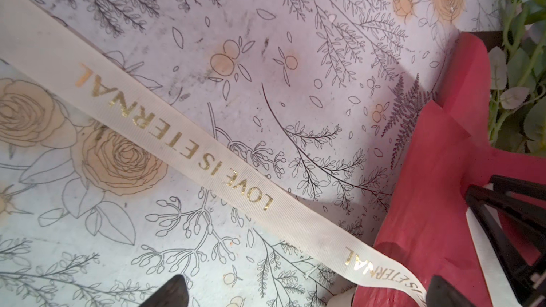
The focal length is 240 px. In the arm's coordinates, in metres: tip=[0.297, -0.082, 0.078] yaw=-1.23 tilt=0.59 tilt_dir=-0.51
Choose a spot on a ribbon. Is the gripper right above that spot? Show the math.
Ribbon: pixel (180, 143)
Spot straight below the gripper: (256, 224)
Gap right in the image ≈ -0.042 m
Gap up in the image ≈ 0.050 m
Image right, in the arm's axes = (cos(yaw), sin(yaw)) = (cos(-1.23), sin(-1.23)) = (0.334, -0.942)
Image up, in the arm's axes = (-sin(yaw), cos(yaw)) = (0.942, 0.334)
Move = gap right × image right + gap up × image up = -0.042 × (0.334, -0.942) + 0.050 × (0.942, 0.334) = (0.033, 0.056) m
New position = tip + move = (0.297, -0.082) + (0.033, 0.056) = (0.330, -0.026) m
Distance to move = √(0.033² + 0.056²) = 0.065 m
Lined up (within 0.02 m)? 0.065 ≥ 0.02, so no
